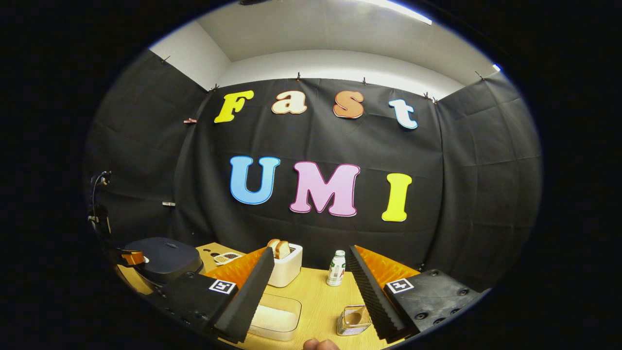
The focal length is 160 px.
How far is the white toaster @ x=285, y=268 from where the picture was taken in centimetres? Reply in plain English. Maybe 47.7 centimeters.
What's the depth of the divided dish @ x=224, y=258 in this frame in centimetres? Reply in plain English. Estimated at 59.1 centimeters.
The small bottle @ x=336, y=274 farther than the wooden table @ x=315, y=297 by in centimetres? Reply in plain English. I'd say 7.5 centimeters.
More than 100 centimeters between the camera and the point at x=353, y=242? No.
What's the depth to the point at x=420, y=87 in centimetres? Reply in plain English. Looks like 107.8 centimeters.
Camera distance of the point at x=273, y=74 in centimetres? Reply in plain English. About 115.6 centimeters.
